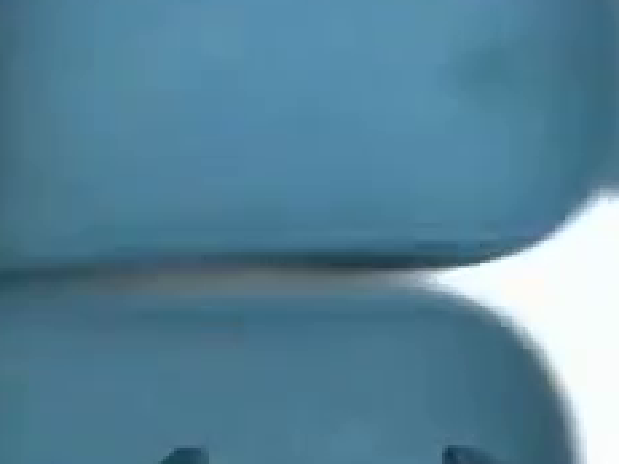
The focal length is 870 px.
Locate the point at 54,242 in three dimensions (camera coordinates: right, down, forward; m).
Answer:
(-0.043, 0.002, 0.145)

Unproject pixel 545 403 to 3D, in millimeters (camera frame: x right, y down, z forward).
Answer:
(48, 35, 178)

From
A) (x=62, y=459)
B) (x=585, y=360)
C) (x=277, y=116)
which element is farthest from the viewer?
(x=585, y=360)

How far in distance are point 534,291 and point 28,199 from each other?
10.9 centimetres

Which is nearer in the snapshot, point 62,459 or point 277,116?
point 62,459

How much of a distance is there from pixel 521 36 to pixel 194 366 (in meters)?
0.095

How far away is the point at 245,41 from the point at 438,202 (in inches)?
1.84

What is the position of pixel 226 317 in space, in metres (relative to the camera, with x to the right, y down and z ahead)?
(-0.015, 0.015, 0.150)

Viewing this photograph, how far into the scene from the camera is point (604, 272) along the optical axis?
0.198m

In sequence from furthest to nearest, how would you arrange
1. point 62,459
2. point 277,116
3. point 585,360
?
point 585,360 > point 277,116 > point 62,459

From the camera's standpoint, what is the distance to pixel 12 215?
0.471ft

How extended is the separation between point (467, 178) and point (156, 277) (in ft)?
0.207

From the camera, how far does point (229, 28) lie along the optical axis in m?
0.163

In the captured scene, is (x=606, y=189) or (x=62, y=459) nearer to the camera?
(x=62, y=459)

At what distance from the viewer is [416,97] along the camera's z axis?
0.171 metres

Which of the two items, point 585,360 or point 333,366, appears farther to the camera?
point 585,360

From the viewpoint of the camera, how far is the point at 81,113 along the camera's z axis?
0.151m

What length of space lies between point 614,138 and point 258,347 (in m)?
0.095

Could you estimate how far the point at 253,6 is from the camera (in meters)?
0.165

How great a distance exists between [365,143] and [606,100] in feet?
0.200

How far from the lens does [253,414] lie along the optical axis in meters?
0.148

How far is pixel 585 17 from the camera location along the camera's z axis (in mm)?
193

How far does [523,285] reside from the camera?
0.191 meters
